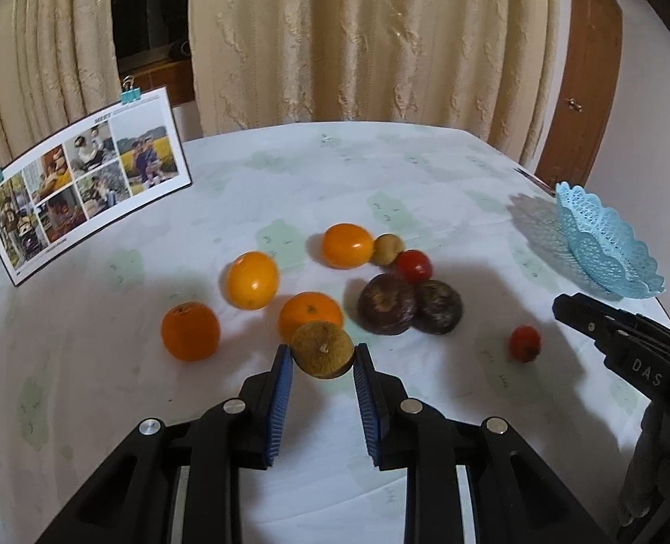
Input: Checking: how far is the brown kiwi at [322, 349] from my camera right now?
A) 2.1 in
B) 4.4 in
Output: B
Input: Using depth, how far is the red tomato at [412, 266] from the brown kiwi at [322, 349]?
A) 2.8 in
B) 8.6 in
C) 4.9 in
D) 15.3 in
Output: C
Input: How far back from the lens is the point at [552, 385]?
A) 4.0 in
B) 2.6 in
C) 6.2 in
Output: C
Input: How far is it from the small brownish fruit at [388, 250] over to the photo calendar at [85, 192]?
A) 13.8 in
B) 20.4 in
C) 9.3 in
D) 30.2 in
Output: A
